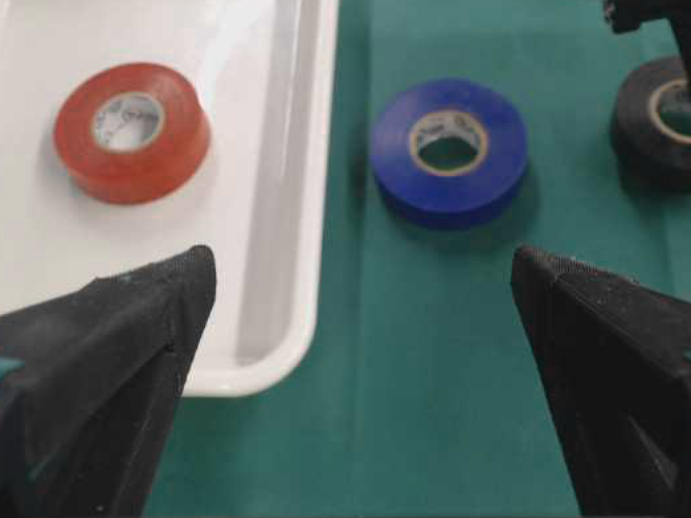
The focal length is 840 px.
(1) Let me know the depth of point [354, 115]. (Unit: meters) Leave out the unit.
Solution: 0.431
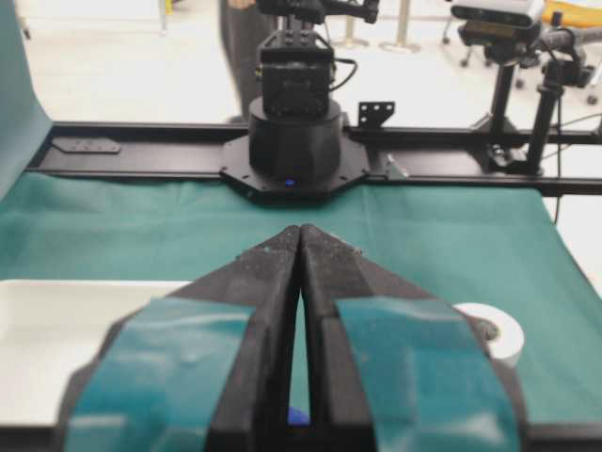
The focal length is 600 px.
(2) Let me know the depth of point [439, 367]. (Unit: meters) Leave out the unit.
Solution: 0.081
